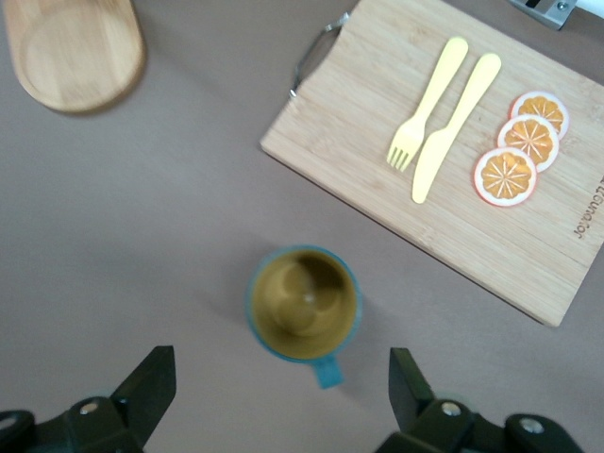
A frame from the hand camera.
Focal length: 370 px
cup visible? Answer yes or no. yes
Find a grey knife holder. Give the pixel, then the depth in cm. This photo doesn't show any grey knife holder.
